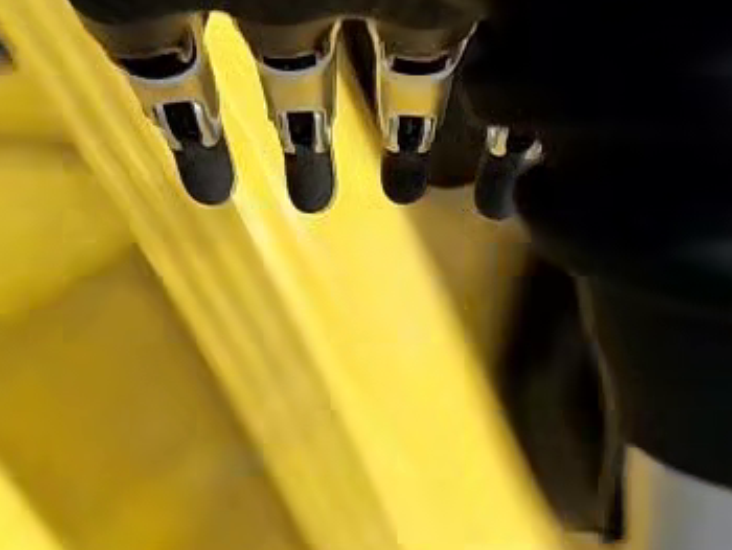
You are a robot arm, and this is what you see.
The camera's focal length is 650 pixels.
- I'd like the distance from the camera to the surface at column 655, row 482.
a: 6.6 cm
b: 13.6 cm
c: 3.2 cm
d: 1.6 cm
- a
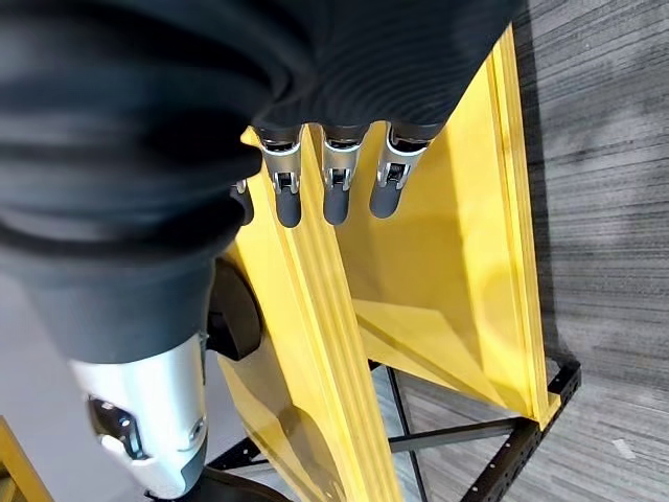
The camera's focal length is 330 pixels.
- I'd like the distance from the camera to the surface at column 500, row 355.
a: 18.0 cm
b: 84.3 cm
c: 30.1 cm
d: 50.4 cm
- d
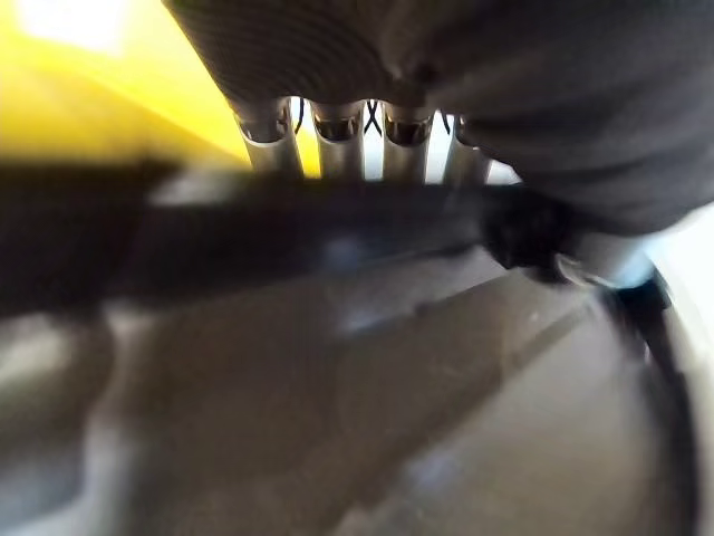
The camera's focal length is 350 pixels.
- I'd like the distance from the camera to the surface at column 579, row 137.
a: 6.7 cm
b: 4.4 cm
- a
